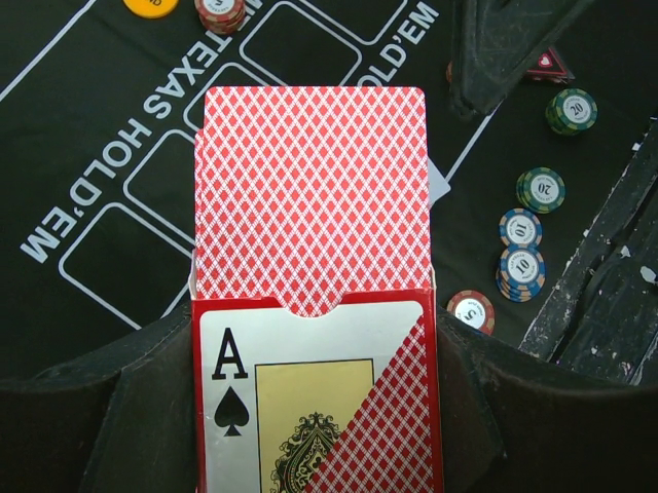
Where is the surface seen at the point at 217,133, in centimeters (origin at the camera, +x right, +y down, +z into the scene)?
(-2.9, -3.2, 11.1)

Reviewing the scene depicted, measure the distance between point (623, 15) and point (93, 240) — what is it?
54.4 centimetres

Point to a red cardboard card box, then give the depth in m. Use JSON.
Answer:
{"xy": [309, 412], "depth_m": 0.103}

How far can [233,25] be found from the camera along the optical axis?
351 millimetres

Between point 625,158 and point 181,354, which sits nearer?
point 181,354

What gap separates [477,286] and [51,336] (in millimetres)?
346

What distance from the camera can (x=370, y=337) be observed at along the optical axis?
3.81 inches

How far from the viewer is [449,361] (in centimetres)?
9.7

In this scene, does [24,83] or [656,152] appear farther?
[656,152]

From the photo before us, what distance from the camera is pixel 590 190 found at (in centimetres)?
37.0

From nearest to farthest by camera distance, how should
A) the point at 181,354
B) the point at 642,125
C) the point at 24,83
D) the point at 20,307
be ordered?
the point at 181,354 → the point at 20,307 → the point at 24,83 → the point at 642,125

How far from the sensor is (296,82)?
14.01 inches

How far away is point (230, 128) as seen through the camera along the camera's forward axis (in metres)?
0.111

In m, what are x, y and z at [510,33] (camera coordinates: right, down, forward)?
(0.068, -0.078, 0.144)

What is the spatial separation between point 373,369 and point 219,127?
0.076 m

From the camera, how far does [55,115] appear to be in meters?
0.331

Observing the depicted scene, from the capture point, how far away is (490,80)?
149 mm

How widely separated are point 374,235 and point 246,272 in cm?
3.6
